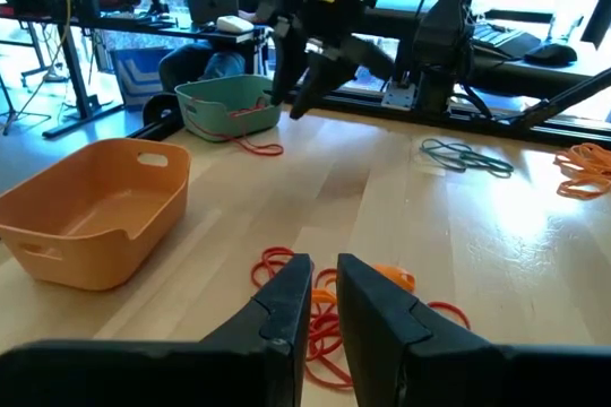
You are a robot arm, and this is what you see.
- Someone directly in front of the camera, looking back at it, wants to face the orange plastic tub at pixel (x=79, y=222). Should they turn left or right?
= right
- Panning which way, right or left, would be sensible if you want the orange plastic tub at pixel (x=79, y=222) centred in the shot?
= left
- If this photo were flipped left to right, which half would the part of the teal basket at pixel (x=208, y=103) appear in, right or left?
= right
